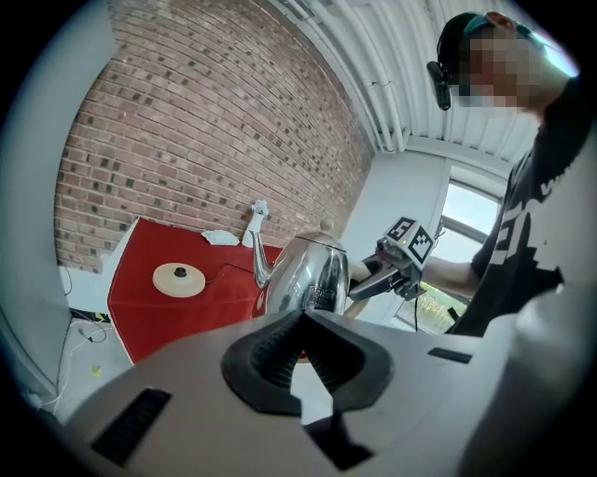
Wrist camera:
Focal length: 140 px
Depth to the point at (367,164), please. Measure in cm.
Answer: 188.0 centimeters.
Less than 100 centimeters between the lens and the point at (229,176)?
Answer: Yes.
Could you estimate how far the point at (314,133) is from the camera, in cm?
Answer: 107.9 centimeters.
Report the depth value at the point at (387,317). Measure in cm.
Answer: 146.5 centimeters.
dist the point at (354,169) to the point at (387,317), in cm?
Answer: 197.3 centimeters.
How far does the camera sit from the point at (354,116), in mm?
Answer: 1319 millimeters.
